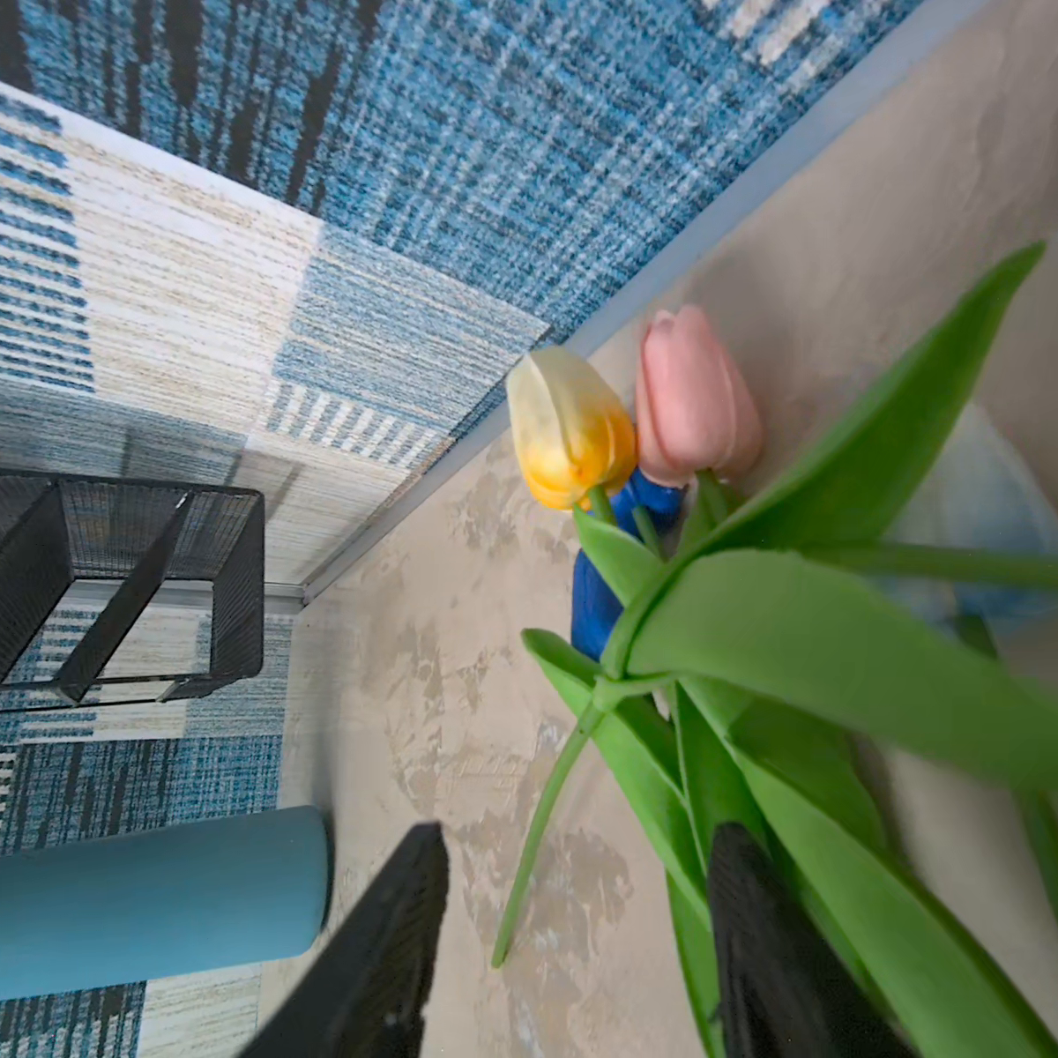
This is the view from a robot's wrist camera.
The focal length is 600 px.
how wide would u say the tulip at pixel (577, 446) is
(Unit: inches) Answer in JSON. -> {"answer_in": 1.2}
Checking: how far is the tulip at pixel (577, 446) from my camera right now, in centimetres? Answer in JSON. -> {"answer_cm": 15.0}
